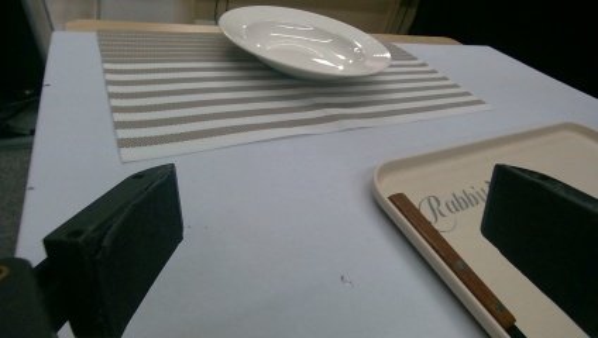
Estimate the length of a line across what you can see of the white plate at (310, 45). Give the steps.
Actual size ≈ 19.8 cm
Edge pixels: (219, 23), (386, 65)
Size in the image = sqrt((386 - 219)^2 + (65 - 23)^2) = 172 px
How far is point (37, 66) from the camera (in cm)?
119.2
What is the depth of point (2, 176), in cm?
96.1
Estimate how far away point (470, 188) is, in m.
0.26
